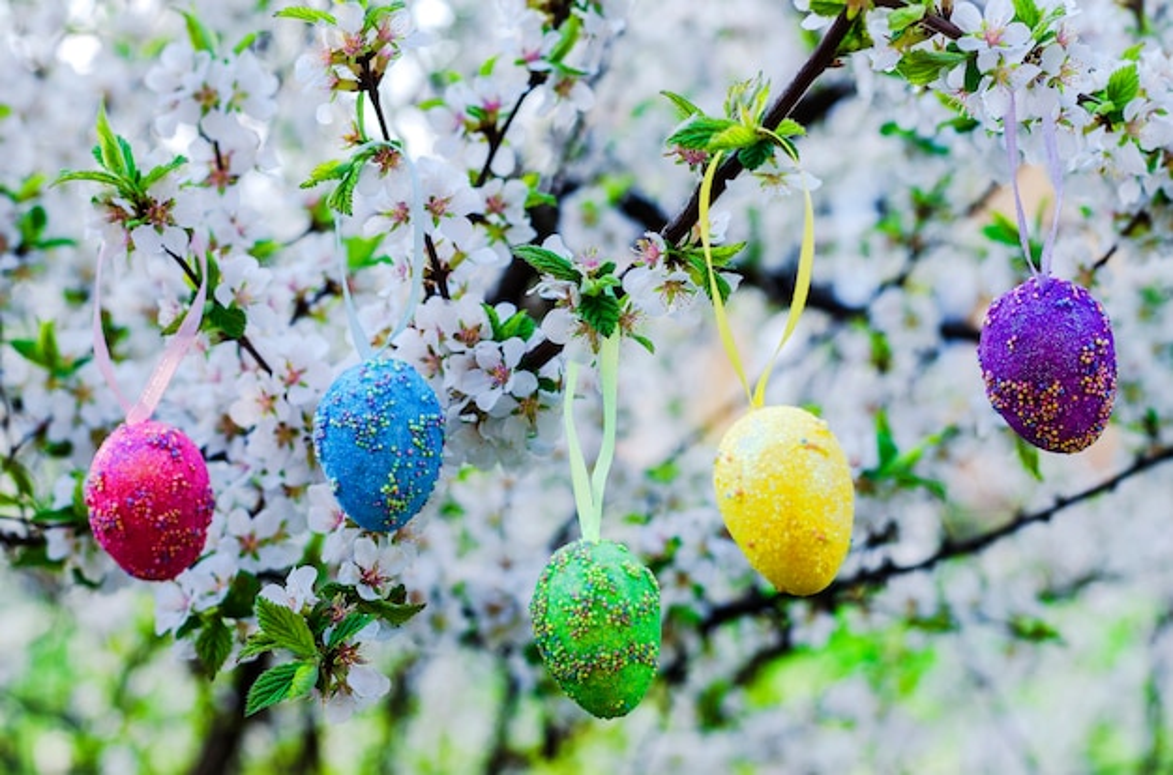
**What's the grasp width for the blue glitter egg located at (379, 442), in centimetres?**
3.5 cm

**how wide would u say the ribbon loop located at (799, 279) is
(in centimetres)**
2.8 cm

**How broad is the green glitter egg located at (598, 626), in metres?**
0.033 m

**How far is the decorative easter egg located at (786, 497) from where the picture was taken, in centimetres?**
42.6 cm

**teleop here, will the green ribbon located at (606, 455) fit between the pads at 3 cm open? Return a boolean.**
true

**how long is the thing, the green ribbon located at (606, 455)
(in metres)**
0.057 m

